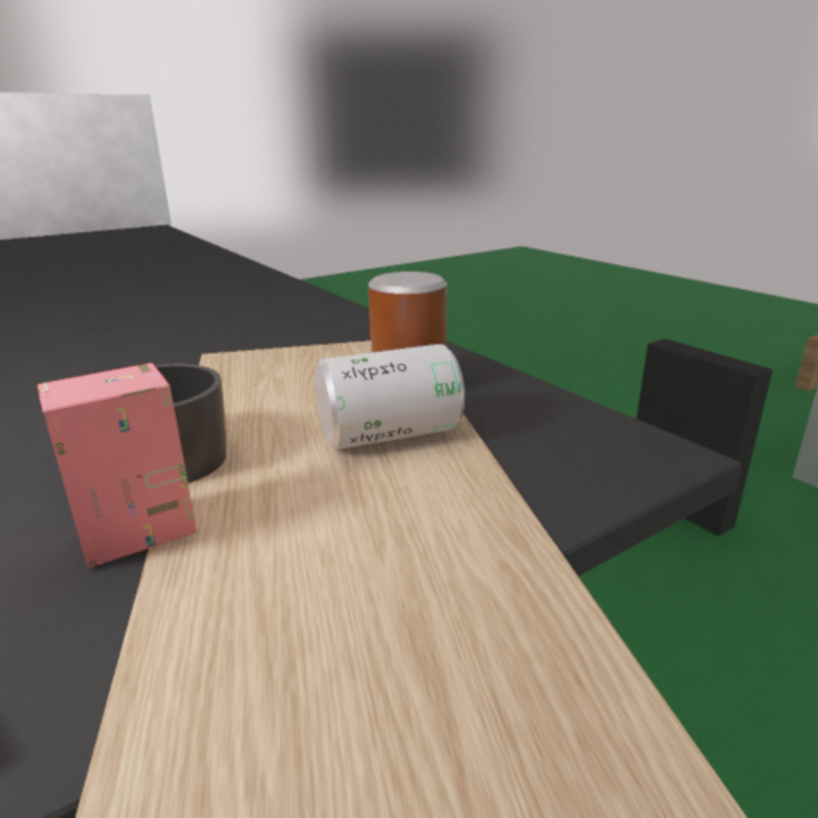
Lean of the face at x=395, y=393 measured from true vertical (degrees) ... 25
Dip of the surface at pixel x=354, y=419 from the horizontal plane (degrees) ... 89
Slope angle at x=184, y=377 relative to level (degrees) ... 88
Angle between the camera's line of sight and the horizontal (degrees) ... 24
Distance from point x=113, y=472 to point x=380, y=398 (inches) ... 7.7
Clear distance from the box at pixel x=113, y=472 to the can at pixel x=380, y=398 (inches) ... 4.6
